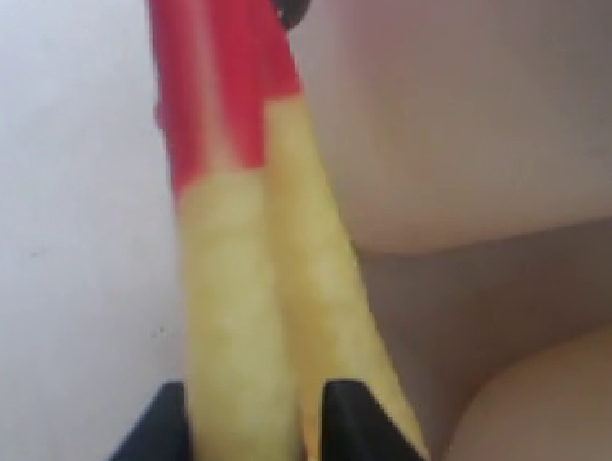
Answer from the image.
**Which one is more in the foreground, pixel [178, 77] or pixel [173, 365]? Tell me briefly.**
Pixel [178, 77] is nearer the lens.

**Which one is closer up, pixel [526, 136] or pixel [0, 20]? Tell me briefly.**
The nearer one is pixel [526, 136].

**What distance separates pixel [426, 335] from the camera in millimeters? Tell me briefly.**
I'd estimate 219 millimetres.

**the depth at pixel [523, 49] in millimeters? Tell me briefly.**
About 124 millimetres from the camera.

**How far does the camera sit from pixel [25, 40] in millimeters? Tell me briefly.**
About 187 millimetres from the camera.

